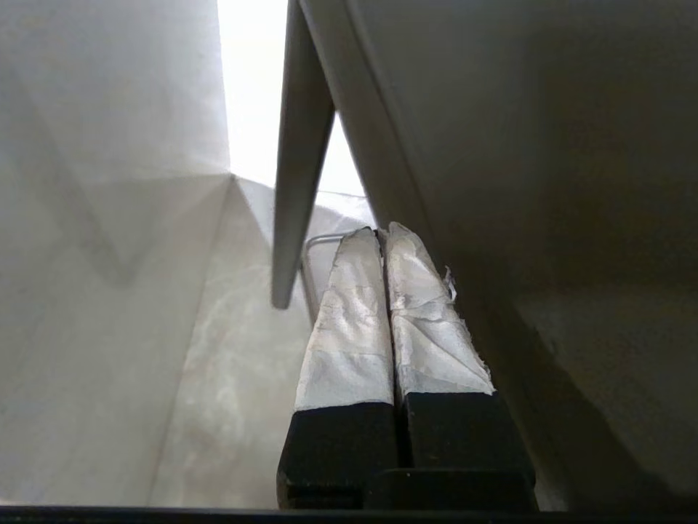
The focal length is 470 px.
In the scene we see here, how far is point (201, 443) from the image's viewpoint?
605 millimetres

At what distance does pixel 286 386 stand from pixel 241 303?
0.479ft

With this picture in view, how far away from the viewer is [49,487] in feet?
1.099

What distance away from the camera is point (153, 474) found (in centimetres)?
57.8

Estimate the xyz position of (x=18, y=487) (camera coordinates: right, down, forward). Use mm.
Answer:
(-212, 145, 293)

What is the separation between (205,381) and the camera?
2.125 ft

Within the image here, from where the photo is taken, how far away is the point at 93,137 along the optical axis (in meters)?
0.329

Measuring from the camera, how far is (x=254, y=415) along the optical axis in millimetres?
635

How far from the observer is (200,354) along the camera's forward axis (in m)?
0.668

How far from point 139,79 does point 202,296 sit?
38.7cm

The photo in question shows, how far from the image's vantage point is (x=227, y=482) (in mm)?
586

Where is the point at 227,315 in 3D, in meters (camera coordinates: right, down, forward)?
(-0.182, 0.081, 0.706)

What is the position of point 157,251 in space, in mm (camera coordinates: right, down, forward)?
(-209, -11, 509)

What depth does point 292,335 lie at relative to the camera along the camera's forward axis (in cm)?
70.4

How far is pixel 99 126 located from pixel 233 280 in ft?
1.393
